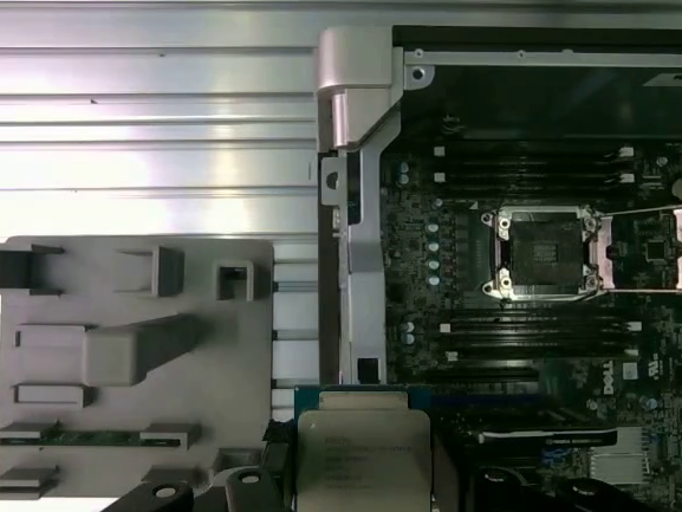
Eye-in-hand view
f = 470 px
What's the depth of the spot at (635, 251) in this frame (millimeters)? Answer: 378
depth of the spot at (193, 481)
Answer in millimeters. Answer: 362
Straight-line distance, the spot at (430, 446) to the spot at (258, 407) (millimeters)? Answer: 258
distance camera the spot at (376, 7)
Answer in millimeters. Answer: 400
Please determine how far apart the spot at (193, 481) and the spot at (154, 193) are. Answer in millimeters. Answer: 234
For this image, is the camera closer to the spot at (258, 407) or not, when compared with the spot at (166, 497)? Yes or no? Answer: No
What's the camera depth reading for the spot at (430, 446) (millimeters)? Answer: 143
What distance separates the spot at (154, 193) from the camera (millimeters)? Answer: 385
